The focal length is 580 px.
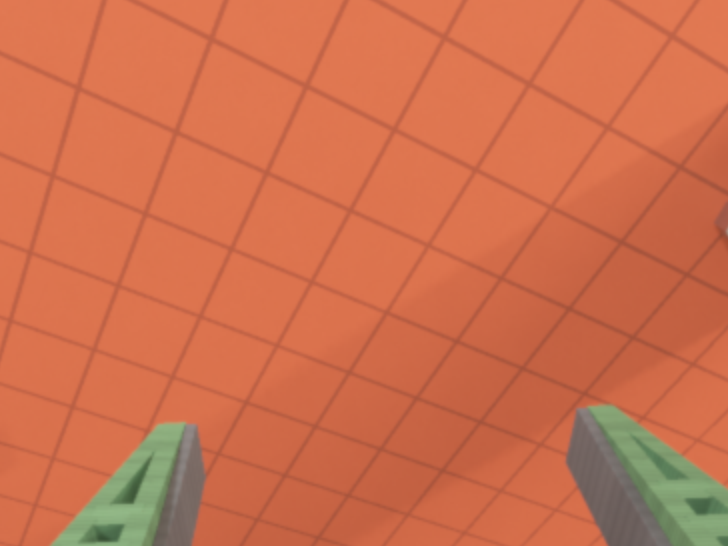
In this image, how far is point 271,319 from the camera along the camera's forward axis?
0.144 m

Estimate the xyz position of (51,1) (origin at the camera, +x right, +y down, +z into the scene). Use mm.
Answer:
(-59, -51, 106)

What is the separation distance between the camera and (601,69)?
120 mm

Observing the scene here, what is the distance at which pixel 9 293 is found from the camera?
13.5cm

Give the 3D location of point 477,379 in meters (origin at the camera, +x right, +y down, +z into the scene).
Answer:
(0.030, 0.028, 0.158)

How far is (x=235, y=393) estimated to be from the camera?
15.4cm

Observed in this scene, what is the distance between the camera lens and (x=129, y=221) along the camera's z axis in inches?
5.05

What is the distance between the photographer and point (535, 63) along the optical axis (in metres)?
0.119

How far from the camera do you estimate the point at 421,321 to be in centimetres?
14.7

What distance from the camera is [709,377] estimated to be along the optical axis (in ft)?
0.535

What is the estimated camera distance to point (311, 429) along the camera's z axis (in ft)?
0.531
